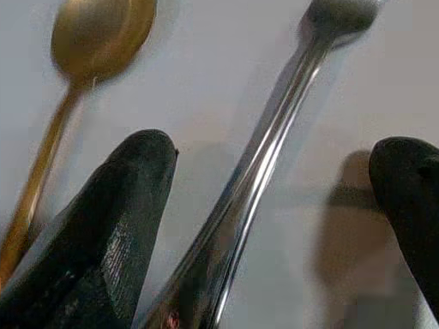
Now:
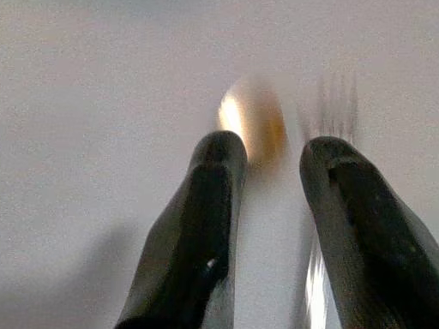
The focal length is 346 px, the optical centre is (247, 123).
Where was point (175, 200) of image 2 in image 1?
on the gripper
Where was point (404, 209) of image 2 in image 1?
on the gripper
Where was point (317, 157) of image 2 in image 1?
on the gripper
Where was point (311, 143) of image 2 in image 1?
on the gripper
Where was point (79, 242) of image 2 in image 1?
out of view
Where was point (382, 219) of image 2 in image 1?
on the gripper
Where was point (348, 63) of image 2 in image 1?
out of view
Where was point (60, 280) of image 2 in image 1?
out of view
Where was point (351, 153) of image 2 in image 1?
on the gripper
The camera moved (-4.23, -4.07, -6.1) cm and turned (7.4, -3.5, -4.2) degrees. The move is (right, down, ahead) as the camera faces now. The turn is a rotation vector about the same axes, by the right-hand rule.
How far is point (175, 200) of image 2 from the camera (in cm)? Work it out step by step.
Match in image 1: it moves with the camera, so can't triangulate
Depth ≈ 7.2 cm
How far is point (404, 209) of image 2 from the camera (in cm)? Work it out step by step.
Match in image 1: it moves with the camera, so can't triangulate
Depth ≈ 6.8 cm
